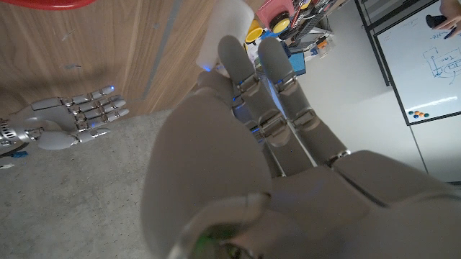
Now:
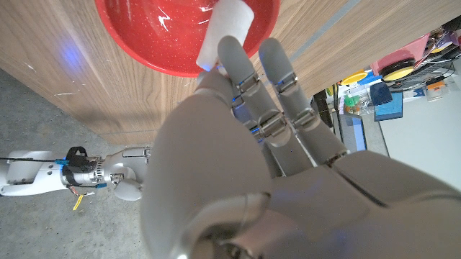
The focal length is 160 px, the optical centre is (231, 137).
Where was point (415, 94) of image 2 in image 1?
[311, 53]
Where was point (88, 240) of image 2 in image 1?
out of view
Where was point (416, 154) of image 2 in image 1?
[319, 101]
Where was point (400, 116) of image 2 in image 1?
[304, 72]
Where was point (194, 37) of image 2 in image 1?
out of view
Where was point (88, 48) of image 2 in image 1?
out of view
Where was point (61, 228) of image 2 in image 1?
out of view
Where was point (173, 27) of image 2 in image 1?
out of view
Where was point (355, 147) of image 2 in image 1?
hidden
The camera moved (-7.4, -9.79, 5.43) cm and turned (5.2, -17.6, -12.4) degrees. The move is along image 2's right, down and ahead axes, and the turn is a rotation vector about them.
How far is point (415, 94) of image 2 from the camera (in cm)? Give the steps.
Match in image 1: (311, 53)
Lens distortion: small, but non-square pixels can throw off triangulation
Depth by eye ≈ 143.5 cm
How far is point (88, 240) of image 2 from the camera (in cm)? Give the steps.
Match in image 1: out of view, so can't triangulate
Depth by eye ≈ 67.0 cm
